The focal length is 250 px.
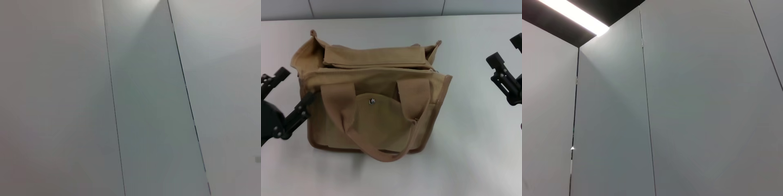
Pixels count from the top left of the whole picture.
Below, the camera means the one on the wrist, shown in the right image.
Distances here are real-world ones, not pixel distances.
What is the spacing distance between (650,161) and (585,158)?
31.1 cm

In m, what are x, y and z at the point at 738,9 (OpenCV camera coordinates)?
(0.244, -0.261, 0.730)

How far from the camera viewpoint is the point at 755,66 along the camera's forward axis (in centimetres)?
63.6

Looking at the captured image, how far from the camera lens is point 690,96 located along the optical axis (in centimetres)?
72.9

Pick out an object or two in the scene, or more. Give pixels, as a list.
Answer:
- ceiling light strip (575, 18)

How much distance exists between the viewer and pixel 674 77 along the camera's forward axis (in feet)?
2.61

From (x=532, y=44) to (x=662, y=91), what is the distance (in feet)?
1.99

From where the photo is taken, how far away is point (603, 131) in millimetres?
917

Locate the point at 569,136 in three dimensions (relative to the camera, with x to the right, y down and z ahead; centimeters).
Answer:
(-34.2, 15.1, 99.1)

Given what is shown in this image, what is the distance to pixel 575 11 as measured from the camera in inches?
75.06

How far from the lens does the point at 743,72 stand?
0.65 meters

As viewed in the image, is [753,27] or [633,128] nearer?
[753,27]

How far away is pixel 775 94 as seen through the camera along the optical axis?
580 mm

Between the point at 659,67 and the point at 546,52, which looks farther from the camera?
the point at 546,52

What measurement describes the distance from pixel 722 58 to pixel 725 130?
0.694ft

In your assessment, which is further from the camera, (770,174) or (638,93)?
(638,93)

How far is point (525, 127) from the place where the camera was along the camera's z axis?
2.846 feet

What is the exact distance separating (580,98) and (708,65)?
610mm
